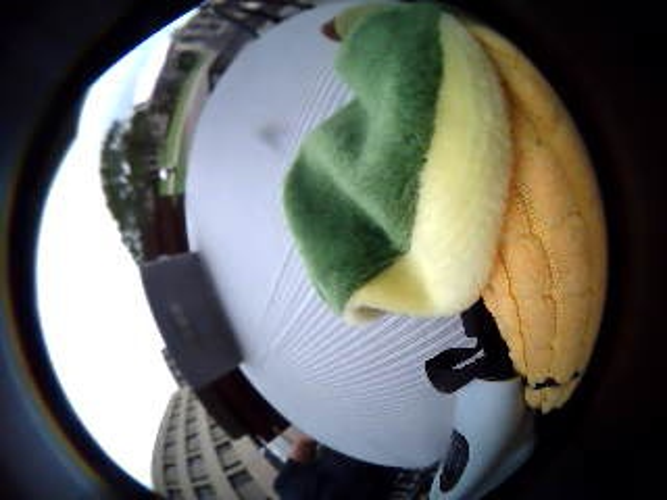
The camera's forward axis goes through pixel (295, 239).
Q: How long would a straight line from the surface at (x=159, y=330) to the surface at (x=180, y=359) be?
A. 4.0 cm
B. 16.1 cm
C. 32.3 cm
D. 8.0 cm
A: D
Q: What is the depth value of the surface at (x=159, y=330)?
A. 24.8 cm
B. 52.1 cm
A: A
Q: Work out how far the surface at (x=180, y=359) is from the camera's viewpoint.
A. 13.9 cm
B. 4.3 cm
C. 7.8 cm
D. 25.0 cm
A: D
